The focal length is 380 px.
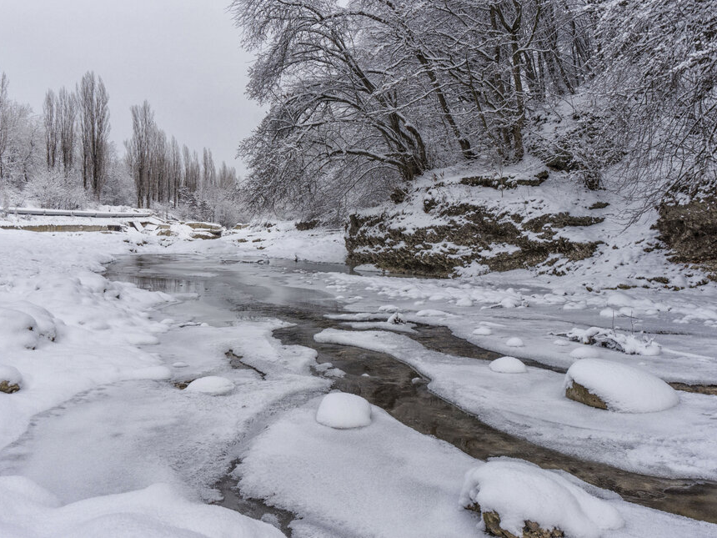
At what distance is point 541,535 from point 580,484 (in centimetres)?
46

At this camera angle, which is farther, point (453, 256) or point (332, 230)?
point (332, 230)

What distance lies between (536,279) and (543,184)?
7.49ft

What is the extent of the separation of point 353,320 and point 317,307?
3.47ft

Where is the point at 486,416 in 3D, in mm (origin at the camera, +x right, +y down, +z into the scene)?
(647, 749, 1964)

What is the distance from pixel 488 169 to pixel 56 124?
38745 mm

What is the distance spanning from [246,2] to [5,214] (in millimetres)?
17236

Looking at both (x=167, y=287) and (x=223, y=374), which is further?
(x=167, y=287)

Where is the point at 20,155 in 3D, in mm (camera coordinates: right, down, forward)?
(-31168, -10450, 33627)

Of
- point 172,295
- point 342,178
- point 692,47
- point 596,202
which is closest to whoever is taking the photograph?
point 692,47

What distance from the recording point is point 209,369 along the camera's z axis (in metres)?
2.62

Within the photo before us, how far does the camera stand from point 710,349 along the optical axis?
301 centimetres

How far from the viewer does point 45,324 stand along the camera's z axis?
273 cm

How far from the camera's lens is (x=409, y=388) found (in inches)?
93.4

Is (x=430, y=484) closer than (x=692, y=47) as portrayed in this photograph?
Yes

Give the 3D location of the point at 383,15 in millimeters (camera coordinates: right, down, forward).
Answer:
(532, -5605, 8449)

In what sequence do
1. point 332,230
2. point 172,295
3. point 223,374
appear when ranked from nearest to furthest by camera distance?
point 223,374 < point 172,295 < point 332,230

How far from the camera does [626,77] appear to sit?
4796 millimetres

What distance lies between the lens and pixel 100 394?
2.05 m

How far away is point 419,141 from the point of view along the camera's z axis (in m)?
9.79

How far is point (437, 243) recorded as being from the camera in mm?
8837

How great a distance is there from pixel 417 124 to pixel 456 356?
334 inches

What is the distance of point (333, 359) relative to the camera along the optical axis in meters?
2.91
